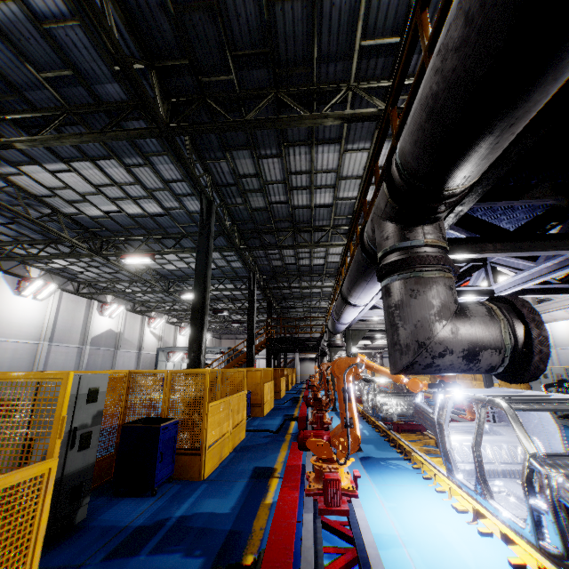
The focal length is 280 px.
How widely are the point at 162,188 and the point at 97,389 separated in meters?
8.79

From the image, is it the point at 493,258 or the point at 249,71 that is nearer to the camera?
the point at 493,258

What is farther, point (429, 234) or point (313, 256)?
point (313, 256)

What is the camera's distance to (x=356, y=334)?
8.91 meters

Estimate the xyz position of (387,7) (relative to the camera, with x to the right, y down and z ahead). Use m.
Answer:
(2.06, -5.55, 5.70)

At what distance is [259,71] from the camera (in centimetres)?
691

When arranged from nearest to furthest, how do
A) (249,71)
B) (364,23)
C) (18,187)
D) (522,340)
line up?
1. (522,340)
2. (364,23)
3. (249,71)
4. (18,187)

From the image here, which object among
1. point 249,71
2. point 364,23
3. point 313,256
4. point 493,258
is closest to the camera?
point 493,258

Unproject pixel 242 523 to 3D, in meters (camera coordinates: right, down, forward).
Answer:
(-0.65, 3.65, 4.35)

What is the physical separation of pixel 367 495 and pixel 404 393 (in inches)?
241

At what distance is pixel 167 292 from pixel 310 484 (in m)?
20.5

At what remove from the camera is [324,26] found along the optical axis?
600cm

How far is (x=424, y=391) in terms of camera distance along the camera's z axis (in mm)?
5949

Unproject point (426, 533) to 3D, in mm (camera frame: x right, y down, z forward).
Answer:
(2011, 3537, 4035)

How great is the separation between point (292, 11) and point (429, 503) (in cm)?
964

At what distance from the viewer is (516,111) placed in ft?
3.65

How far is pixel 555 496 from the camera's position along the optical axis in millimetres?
2742

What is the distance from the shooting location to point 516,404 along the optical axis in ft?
12.1

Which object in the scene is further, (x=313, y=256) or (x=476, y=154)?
(x=313, y=256)

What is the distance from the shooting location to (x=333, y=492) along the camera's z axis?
4016mm

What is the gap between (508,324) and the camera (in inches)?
70.1

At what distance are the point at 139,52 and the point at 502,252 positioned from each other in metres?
8.03

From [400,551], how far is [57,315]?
2545 centimetres
